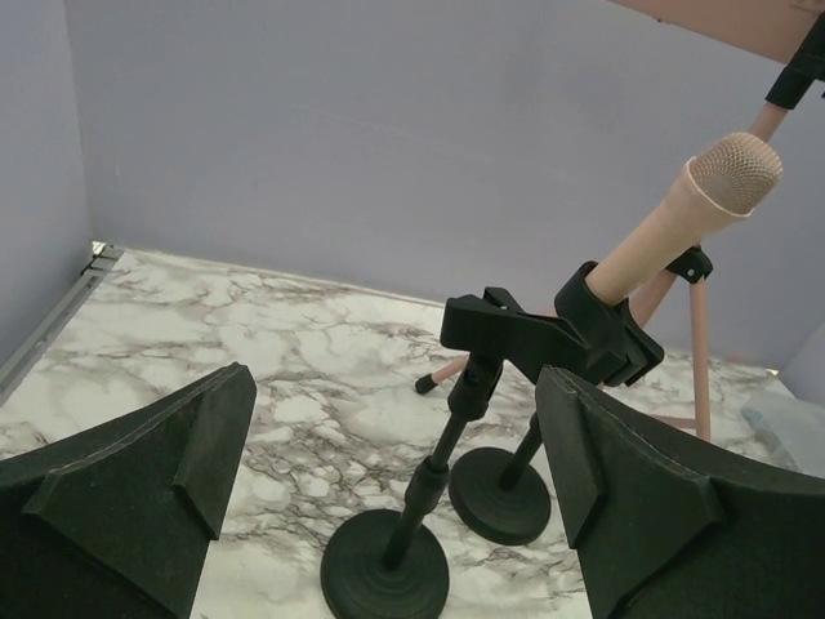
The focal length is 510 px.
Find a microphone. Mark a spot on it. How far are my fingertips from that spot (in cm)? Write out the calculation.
Where the fingertips would meet: pixel (393, 380), depth ≈ 14.9 cm
Microphone: pixel (719, 186), depth ≈ 29.2 cm
Forward = object depth - fingertip depth = 29.2 - 14.9 = 14.3 cm
Right of the fingertips ≈ 18.4 cm
Down from the fingertips ≈ -9.5 cm
Straight-line distance = sqrt(forward^2 + right^2 + down^2) = sqrt(14.3^2 + 18.4^2 + (-9.5)^2) = 25.2 cm
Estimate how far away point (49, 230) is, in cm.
58.4
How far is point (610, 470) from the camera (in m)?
0.101
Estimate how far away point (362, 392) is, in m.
0.597
